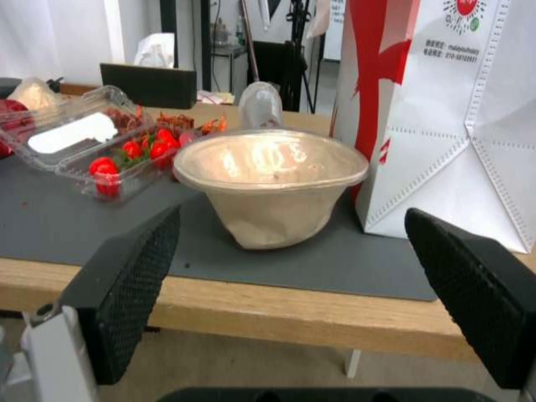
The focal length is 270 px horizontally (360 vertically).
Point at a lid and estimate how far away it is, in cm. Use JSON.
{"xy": [53, 134], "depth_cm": 38.6}
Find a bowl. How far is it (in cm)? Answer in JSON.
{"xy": [278, 204], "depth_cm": 24.1}
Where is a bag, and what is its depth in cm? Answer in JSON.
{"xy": [436, 104], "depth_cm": 27.4}
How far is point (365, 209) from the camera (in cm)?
32.0
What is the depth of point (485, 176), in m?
0.296
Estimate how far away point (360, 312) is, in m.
0.230
